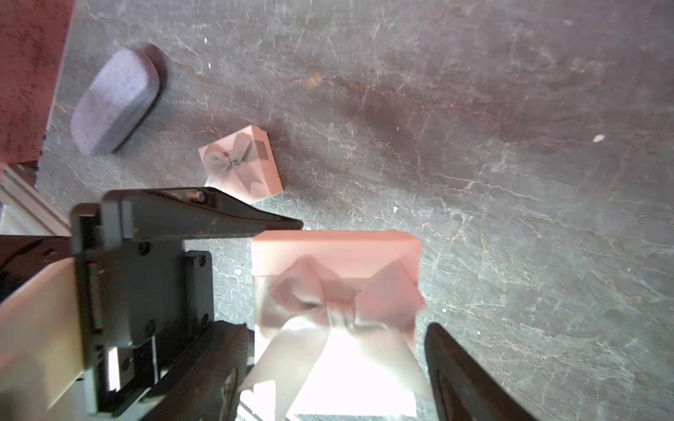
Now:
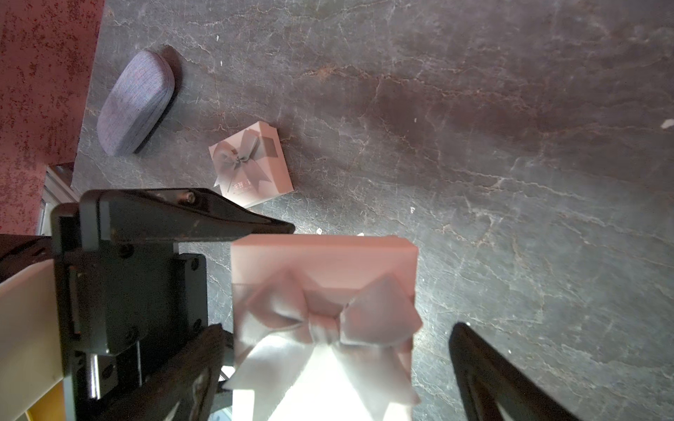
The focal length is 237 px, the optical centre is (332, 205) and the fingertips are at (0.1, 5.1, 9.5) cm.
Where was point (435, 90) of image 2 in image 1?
[414, 102]
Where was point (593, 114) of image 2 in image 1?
[543, 128]
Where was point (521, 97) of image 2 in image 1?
[487, 111]
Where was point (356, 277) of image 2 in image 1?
[367, 266]
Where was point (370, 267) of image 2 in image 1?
[379, 257]
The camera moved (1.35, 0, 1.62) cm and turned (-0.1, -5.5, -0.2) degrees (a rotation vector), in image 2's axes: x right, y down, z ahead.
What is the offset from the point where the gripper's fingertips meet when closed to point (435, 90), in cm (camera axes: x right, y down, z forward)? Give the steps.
Match in image 1: (414, 102)
Lens distortion: small
With the camera's turn undone = (414, 102) rotated by (0.1, 5.5, 0.2) degrees = (441, 98)
Shift in y = 98 - 90 = 8 px, too small to triangulate
Depth by eye ~ 21.7 cm
Right of the camera ~ 9.4 cm
Down from the camera ~ -9.9 cm
From the fingertips = (right, down, depth) - fingertips = (9.4, -9.9, 21.7) - (0.1, 5.1, 9.5) = (9.3, -15.0, 12.2) cm
If I closed now, would that point be between the fingertips? no
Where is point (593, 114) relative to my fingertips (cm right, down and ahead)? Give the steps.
Match in image 1: (543, 128)
Lens distortion: small
With the camera's turn undone = (543, 128) rotated by (0.1, 5.5, 0.2) degrees = (588, 121)
Shift in y = 121 - 114 = 7 px, too small to triangulate
Depth by eye ~ 18.1 cm
Right of the camera ~ 20.1 cm
Down from the camera ~ -6.5 cm
From the fingertips = (right, down, depth) - fingertips = (20.1, -6.5, 18.1) - (0.1, 5.1, 9.5) = (20.0, -11.6, 8.6) cm
If I closed now, would that point be between the fingertips? no
